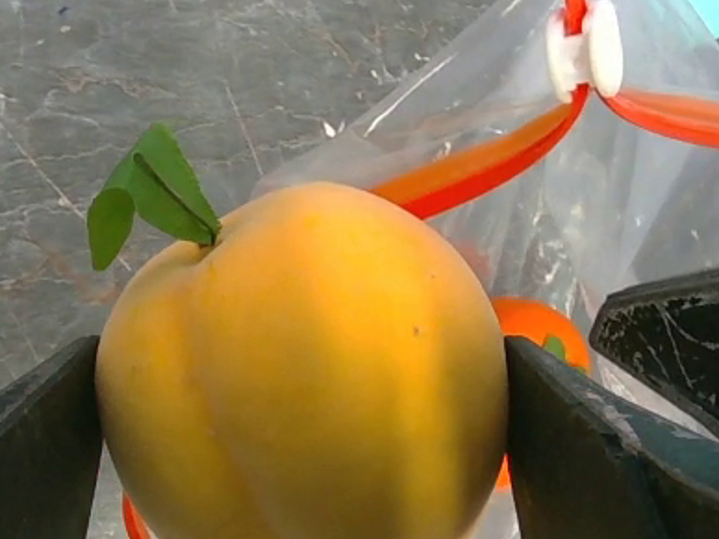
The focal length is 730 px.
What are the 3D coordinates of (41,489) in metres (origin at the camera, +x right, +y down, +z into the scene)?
(-0.048, 0.033, 0.107)

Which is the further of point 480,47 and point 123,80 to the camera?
point 480,47

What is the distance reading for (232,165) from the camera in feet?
1.006

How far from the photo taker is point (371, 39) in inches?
14.06

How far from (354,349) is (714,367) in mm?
77

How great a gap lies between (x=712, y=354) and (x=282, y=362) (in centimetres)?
8.6

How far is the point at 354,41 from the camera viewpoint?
0.352m

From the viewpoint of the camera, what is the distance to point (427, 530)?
11.3 centimetres

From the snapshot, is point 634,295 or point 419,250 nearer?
point 419,250

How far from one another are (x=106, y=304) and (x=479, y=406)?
190 millimetres

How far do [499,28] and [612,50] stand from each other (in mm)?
309

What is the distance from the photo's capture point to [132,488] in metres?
0.121

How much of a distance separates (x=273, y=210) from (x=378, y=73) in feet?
0.821

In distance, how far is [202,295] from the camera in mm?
115

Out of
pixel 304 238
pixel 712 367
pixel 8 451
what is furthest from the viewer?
pixel 712 367

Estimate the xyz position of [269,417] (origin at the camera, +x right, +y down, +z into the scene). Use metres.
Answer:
(-0.014, 0.022, 0.108)

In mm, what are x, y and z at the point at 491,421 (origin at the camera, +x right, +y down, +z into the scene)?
(22, 25, 122)

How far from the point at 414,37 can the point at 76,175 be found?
0.625ft

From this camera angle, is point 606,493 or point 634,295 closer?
point 606,493

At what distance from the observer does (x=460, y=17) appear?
39.4cm

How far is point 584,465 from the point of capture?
0.106 m

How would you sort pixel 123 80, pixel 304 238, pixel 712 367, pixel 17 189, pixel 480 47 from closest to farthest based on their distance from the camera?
pixel 304 238
pixel 712 367
pixel 17 189
pixel 123 80
pixel 480 47

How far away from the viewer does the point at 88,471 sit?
0.129m
